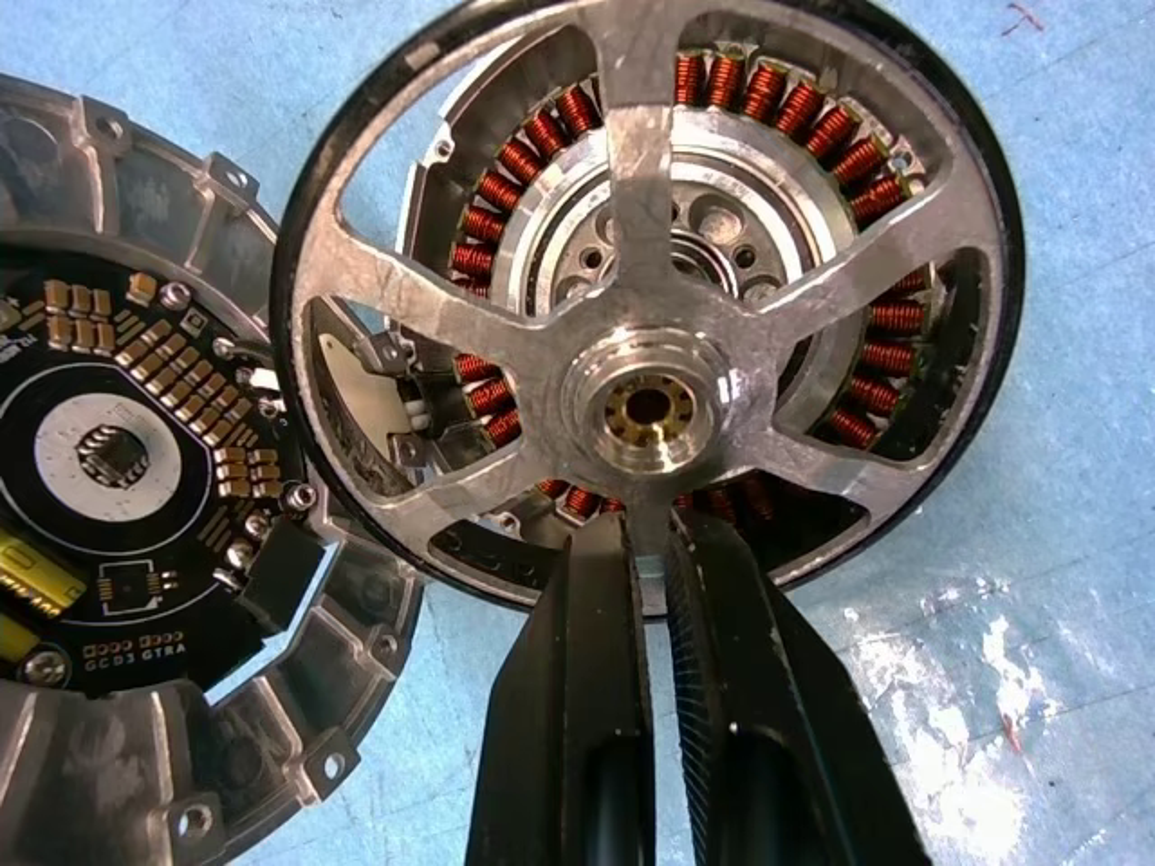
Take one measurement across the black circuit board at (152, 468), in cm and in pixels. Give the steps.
True size: about 5.3 cm
Endpoints: (152, 275), (152, 682)
Size in the image = 682 - 275 = 407 px
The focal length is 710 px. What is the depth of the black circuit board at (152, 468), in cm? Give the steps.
Distance = focal length * true size / size in the image = 710 * 5.3 / 407 = 9.2 cm
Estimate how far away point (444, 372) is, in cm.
11.9
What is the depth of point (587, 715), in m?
0.061
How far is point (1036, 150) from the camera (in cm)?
12.2
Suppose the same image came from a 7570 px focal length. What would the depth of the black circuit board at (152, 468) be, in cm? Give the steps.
Distance = focal length * true size / size in the image = 7570 * 5.3 / 407 = 98.6 cm
